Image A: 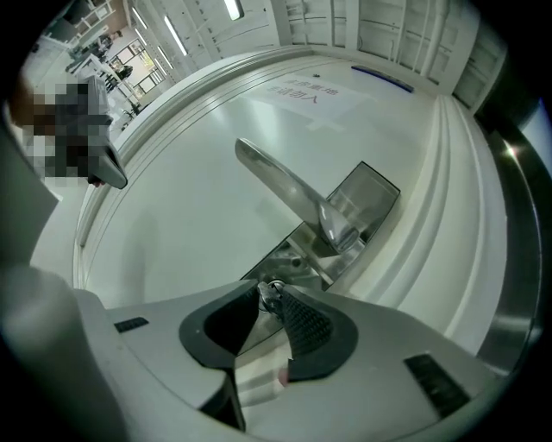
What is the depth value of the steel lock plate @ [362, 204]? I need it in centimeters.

Around 14.0 cm

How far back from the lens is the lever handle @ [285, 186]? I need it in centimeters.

Around 9.4 cm

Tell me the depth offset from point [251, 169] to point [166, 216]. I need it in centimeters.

Around 7.7 cm

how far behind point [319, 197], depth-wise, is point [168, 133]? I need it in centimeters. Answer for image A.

Around 23.7 cm

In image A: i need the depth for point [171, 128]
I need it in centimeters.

Around 33.5 cm

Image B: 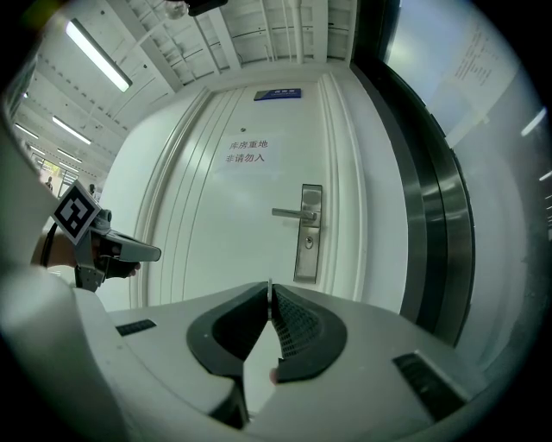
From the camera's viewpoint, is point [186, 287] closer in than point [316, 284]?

Nope

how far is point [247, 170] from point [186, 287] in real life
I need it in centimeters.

Around 54.8 cm

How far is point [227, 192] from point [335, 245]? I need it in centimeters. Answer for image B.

Around 44.6 cm

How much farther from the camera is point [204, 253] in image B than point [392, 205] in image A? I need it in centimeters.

32.8 cm

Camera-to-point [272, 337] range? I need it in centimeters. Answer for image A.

Around 10.7 cm

